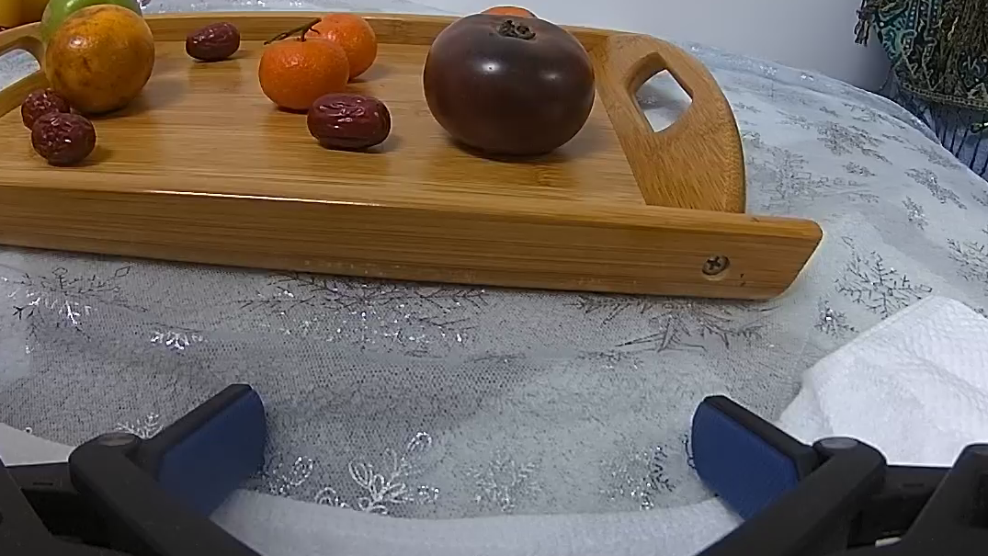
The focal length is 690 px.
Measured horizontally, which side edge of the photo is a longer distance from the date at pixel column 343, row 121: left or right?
right

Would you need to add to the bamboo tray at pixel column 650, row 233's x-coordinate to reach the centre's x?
no

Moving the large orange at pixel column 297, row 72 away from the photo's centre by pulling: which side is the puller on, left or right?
left

